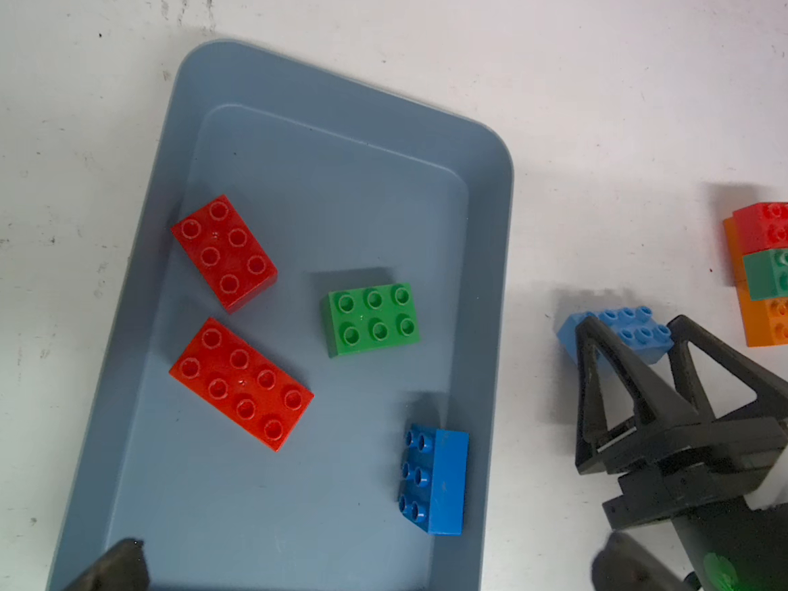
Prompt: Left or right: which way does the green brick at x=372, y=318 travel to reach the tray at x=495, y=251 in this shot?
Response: right

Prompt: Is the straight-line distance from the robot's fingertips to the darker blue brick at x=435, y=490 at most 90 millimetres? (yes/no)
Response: no

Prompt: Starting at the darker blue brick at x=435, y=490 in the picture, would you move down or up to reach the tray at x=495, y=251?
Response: up

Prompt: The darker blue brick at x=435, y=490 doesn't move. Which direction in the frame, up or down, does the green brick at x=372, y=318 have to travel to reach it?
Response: down

